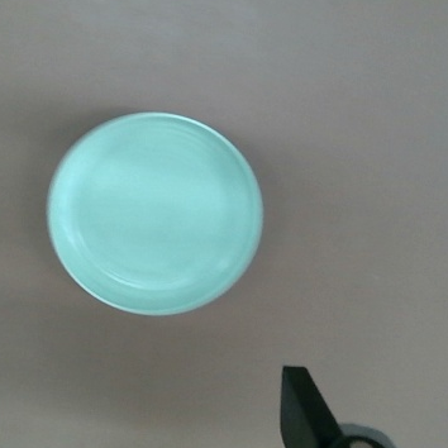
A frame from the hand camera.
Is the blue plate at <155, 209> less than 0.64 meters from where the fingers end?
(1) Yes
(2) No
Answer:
1
